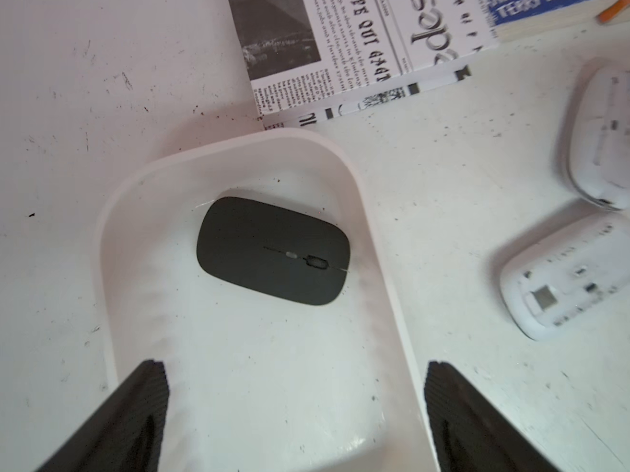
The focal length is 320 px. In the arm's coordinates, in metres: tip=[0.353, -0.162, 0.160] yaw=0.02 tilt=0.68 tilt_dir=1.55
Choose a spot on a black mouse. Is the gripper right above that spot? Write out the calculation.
Black mouse: at (274, 250)
Where the gripper would land: (300, 316)
Offset right in the picture ≈ -0.019 m
Offset up in the picture ≈ 0.044 m
Picture right, in the arm's axes = (cos(yaw), sin(yaw)) = (cos(0.02), sin(0.02)) = (1.000, 0.020)
Picture up, in the arm's axes = (-sin(yaw), cos(yaw)) = (-0.020, 1.000)
Move = offset right × picture right + offset up × picture up = -0.019 × (1.000, 0.020) + 0.044 × (-0.020, 1.000) = (-0.020, 0.044) m
Target = tip + move = (0.353, -0.162) + (-0.020, 0.044) = (0.333, -0.118) m
Distance to move = √((-0.020)² + 0.044²) = 0.048 m
Lined up (within 0.02 m)? 0.048 ≥ 0.02, so no
